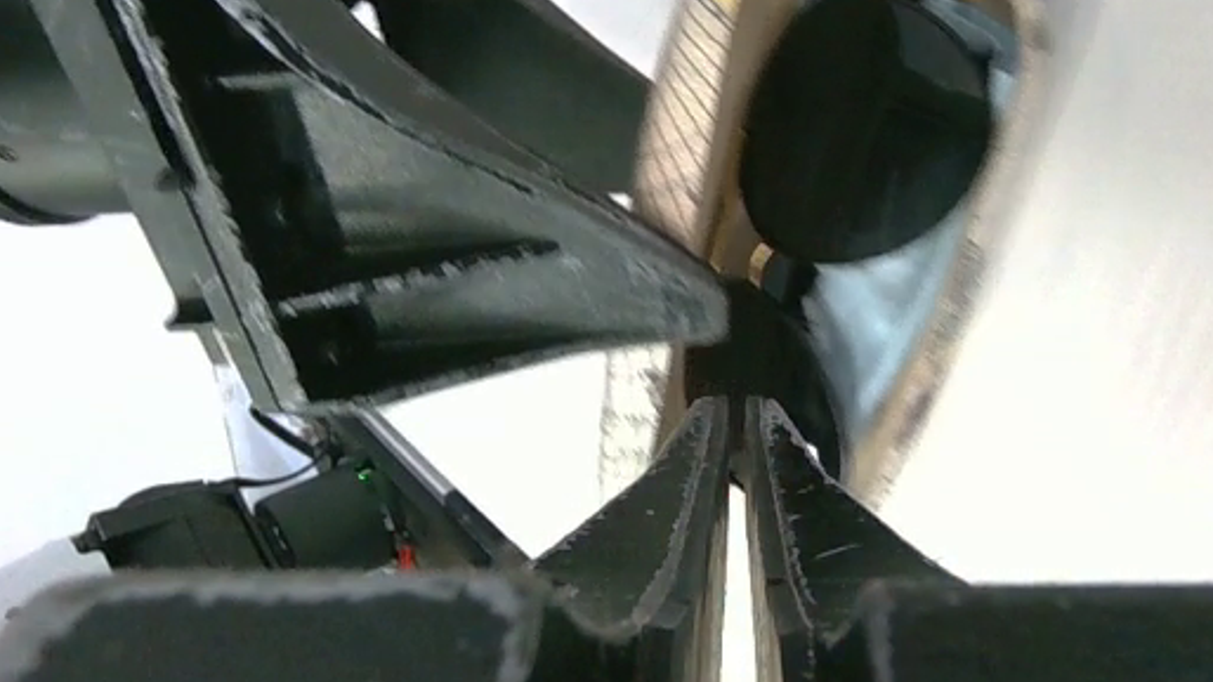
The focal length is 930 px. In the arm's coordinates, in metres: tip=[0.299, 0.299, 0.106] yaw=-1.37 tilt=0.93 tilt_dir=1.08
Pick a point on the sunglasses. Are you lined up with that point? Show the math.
Sunglasses: at (864, 128)
Where the gripper would land, going straight down: (1018, 291)
Offset right in the picture ≈ -0.018 m
Offset up in the picture ≈ 0.038 m
Picture right, in the arm's axes = (cos(yaw), sin(yaw)) = (cos(-1.37), sin(-1.37)) = (0.199, -0.980)
Picture up, in the arm's axes = (-sin(yaw), cos(yaw)) = (0.980, 0.199)
Move = offset right × picture right + offset up × picture up = -0.018 × (0.199, -0.980) + 0.038 × (0.980, 0.199) = (0.034, 0.025) m
Target = tip + move = (0.299, 0.299) + (0.034, 0.025) = (0.333, 0.324) m
Length of the move = √(0.034² + 0.025²) = 0.042 m
Lined up (within 0.02 m)? 0.042 ≥ 0.02, so no
